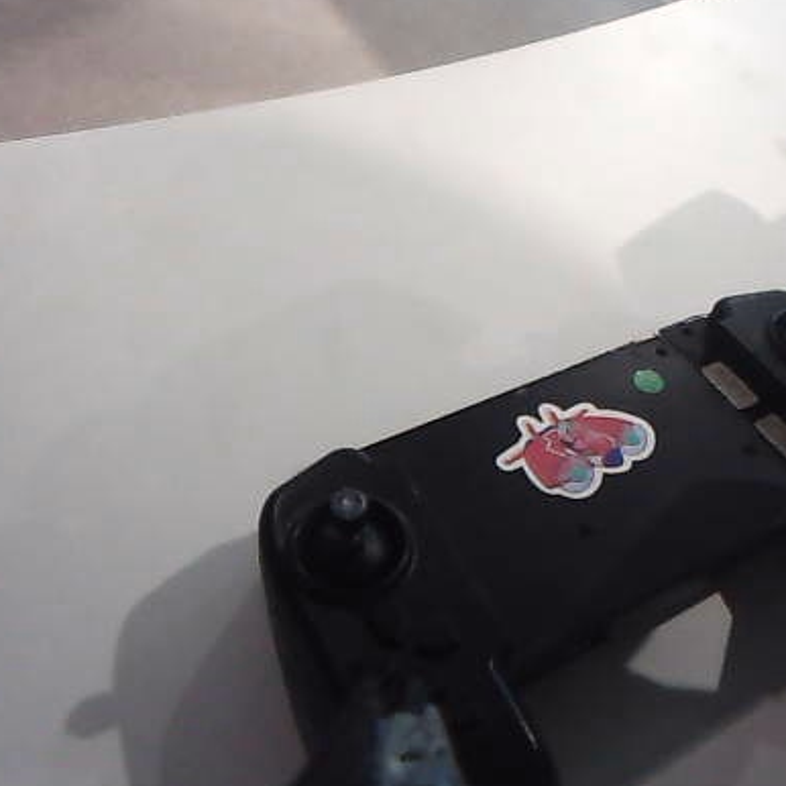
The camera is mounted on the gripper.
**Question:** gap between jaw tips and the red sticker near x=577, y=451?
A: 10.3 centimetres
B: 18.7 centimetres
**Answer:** B

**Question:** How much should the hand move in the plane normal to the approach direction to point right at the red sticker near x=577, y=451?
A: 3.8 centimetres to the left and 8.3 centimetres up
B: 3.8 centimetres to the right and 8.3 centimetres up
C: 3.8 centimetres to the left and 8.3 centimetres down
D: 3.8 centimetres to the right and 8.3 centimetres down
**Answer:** D

